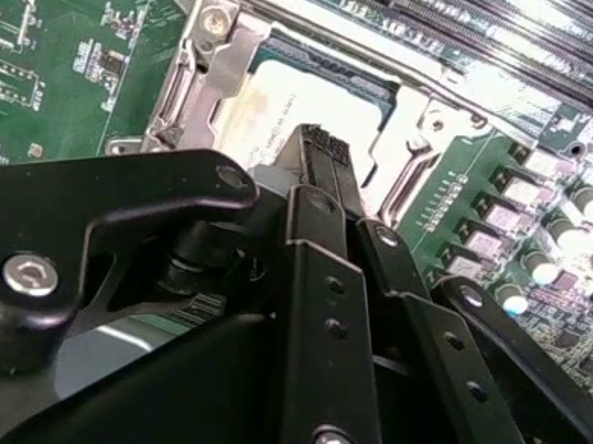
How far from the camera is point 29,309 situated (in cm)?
6.7

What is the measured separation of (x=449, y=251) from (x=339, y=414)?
140 mm

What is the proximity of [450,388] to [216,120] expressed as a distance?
0.113 meters

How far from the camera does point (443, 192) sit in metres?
0.193

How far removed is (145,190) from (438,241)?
0.416 feet

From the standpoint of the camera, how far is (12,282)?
0.226 feet

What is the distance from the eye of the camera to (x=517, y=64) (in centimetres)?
17.1

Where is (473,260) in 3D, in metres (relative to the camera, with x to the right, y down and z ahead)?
(0.057, 0.012, 0.198)

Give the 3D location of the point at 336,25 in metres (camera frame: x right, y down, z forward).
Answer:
(0.011, -0.055, 0.166)

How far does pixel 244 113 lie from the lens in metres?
0.172

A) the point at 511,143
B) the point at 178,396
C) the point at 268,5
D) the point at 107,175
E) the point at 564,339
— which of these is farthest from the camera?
the point at 564,339

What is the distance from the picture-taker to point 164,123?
0.176 metres

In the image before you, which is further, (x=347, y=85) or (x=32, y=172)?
(x=347, y=85)

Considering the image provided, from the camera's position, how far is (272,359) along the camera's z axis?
7.9 centimetres

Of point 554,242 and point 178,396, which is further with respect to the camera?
point 554,242

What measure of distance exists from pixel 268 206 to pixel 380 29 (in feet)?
0.241

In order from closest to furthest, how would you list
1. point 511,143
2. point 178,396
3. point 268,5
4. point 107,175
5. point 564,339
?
point 178,396 < point 107,175 < point 268,5 < point 511,143 < point 564,339

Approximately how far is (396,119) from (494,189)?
4.3 cm

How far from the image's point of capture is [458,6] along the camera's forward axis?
163mm

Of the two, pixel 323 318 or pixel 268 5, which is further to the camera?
pixel 268 5

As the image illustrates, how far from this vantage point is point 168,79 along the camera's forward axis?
0.170m

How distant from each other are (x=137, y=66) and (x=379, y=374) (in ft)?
0.399

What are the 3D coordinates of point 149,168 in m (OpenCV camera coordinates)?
(-0.026, -0.010, 0.105)
